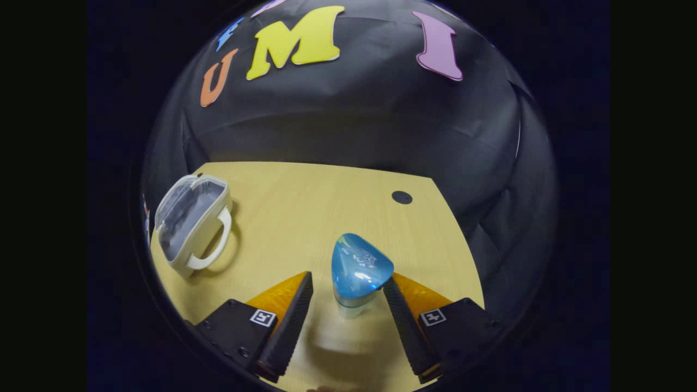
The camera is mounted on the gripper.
greater camera distance (the spot at x=442, y=174, the spot at x=401, y=206): spot at x=442, y=174
dist the spot at x=248, y=191 to the spot at x=429, y=130 (inches): 23.7
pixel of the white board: no white board visible
